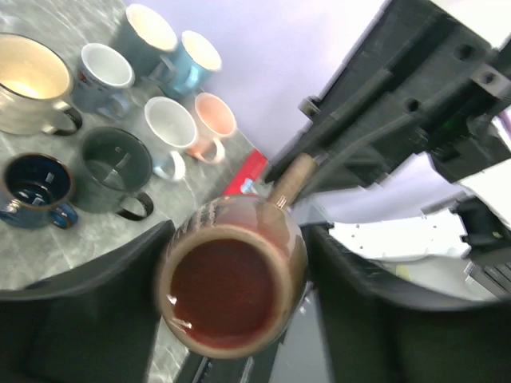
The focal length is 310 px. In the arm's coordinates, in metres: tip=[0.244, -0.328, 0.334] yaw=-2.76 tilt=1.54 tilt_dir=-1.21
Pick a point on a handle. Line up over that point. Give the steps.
Handle: at (299, 171)
Going straight down, the gripper lands at: (59, 337)
Gap right in the picture ≈ 0.011 m
Gap up in the picture ≈ 0.025 m
Picture right, in the arm's axes = (cos(yaw), sin(yaw)) = (cos(-2.76), sin(-2.76)) = (-0.928, -0.372)
Picture up, in the arm's axes = (-sin(yaw), cos(yaw)) = (0.372, -0.928)
Move = gap right · picture right + gap up · picture up = 0.011 · (-0.928, -0.372) + 0.025 · (0.372, -0.928) = (-0.001, -0.027) m
Goal = tip + move = (0.244, -0.328) + (-0.001, -0.027) = (0.243, -0.355) m
Length of the move = √((-0.001)² + (-0.027)²) = 0.027 m
Lined up to begin with (within 0.02 m)? 0.027 ≥ 0.02, so no
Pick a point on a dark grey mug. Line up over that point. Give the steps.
Dark grey mug: at (112, 163)
Going straight down, the gripper lands at: (59, 337)
Gap right in the picture ≈ -0.018 m (as if seen from straight overhead; perspective puts the point's pixel right of the landing spot)
Gap up in the picture ≈ 0.226 m
Picture right, in the arm's axes = (cos(yaw), sin(yaw)) = (cos(-2.76), sin(-2.76)) = (-0.928, -0.372)
Picture up, in the arm's axes = (-sin(yaw), cos(yaw)) = (0.372, -0.928)
Move = gap right · picture right + gap up · picture up = -0.018 · (-0.928, -0.372) + 0.226 · (0.372, -0.928) = (0.101, -0.203) m
Goal = tip + move = (0.244, -0.328) + (0.101, -0.203) = (0.345, -0.531) m
Length of the move = √(0.101² + (-0.203)²) = 0.227 m
Lined up to begin with (within 0.02 m)? 0.227 ≥ 0.02, so no
